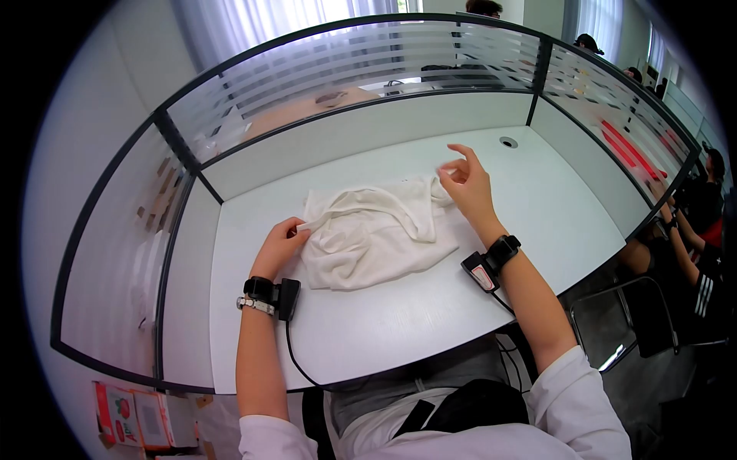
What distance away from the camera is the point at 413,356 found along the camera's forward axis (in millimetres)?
328

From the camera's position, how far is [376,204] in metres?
0.460

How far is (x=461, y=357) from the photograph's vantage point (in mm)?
459

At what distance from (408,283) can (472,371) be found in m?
0.253

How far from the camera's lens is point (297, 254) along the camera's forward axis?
1.410ft

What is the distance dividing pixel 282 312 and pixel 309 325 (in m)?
0.050

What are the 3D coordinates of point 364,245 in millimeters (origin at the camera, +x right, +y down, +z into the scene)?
(-31, -2, 417)

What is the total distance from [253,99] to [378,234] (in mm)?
397

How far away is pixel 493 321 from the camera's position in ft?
1.085

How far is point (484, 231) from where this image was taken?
34.2 cm

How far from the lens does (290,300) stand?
1.167ft

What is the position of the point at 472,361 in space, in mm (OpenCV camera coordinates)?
(198, 252, 444)

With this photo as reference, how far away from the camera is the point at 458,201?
36.2 centimetres

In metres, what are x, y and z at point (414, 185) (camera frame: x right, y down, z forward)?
(0.067, -0.126, 0.476)

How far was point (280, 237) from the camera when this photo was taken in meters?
0.379
